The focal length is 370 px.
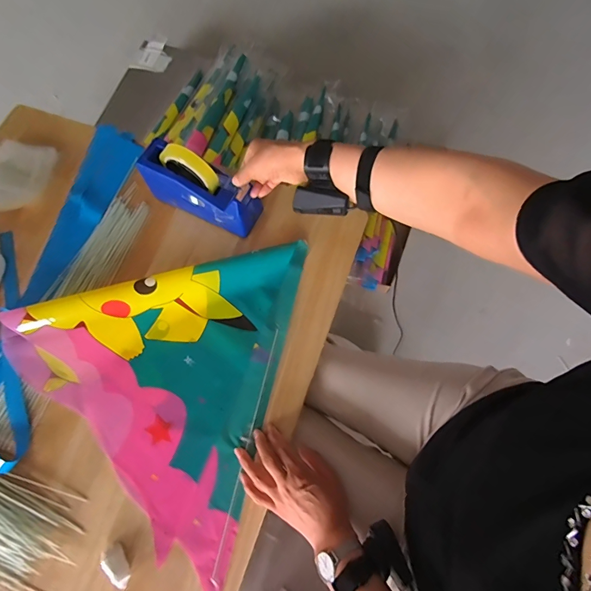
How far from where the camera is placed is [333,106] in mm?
1238

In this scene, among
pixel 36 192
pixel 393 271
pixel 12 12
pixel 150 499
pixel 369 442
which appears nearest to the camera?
pixel 150 499

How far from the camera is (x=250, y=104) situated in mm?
1183

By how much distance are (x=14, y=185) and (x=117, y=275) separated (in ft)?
0.919

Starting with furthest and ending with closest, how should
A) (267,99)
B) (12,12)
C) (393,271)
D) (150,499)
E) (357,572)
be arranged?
(12,12) → (267,99) → (393,271) → (150,499) → (357,572)

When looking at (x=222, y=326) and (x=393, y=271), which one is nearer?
(x=222, y=326)

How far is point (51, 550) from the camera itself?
0.527 m

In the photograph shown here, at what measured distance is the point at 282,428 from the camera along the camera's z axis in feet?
1.876

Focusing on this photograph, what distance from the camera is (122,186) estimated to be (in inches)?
28.17

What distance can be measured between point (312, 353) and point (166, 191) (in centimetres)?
38.2

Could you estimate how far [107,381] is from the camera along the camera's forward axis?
1.989ft

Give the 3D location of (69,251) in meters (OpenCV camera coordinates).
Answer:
(-0.415, -0.082, 0.684)

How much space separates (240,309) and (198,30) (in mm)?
1776

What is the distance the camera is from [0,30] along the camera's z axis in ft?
5.075

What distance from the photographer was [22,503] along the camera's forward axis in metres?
0.548

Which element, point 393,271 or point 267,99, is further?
point 267,99

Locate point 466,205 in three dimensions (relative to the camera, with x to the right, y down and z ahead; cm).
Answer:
(16.8, -8.8, 36.5)

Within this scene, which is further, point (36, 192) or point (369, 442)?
point (36, 192)

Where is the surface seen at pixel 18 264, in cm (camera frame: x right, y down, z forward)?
(-51.6, -5.7, 69.2)

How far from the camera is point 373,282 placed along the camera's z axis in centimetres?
108.8

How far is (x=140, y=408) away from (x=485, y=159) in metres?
0.576

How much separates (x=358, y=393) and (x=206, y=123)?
0.967m

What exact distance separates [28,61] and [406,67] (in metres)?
1.718
